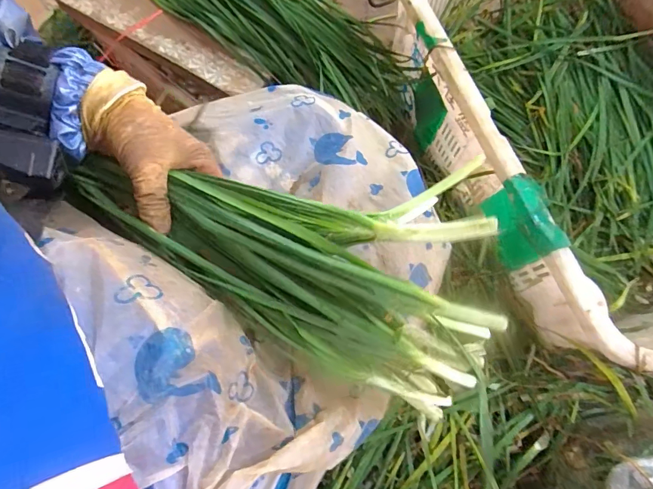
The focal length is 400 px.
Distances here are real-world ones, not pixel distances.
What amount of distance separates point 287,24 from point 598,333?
1.957ft

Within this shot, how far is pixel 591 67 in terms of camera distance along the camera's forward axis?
0.694 meters

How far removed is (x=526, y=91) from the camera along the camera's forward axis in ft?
2.376

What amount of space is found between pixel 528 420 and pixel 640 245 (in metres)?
0.351

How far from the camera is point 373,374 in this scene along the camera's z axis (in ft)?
0.946

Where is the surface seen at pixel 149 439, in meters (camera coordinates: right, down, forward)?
(-0.097, 0.106, 0.218)

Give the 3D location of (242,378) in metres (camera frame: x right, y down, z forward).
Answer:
(-0.061, 0.098, 0.291)

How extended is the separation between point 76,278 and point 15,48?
0.169 meters

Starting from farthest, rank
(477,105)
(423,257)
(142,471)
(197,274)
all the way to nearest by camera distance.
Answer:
(477,105) → (423,257) → (197,274) → (142,471)

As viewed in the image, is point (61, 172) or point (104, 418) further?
point (61, 172)

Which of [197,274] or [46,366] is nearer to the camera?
[46,366]

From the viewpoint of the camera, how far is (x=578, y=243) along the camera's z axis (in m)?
0.649

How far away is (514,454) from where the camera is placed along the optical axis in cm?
51.9

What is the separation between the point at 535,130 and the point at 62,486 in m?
0.764

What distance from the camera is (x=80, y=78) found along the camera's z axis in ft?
0.936

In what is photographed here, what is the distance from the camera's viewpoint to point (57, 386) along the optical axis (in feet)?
0.580

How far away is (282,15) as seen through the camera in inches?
24.82

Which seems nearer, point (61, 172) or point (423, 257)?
point (61, 172)

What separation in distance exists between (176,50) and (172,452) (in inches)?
24.73

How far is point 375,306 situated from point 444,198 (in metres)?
0.470

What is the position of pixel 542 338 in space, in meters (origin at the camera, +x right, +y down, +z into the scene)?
(0.324, 0.141, 0.600)

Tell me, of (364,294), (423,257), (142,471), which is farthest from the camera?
(423,257)

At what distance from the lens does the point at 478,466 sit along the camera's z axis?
504mm
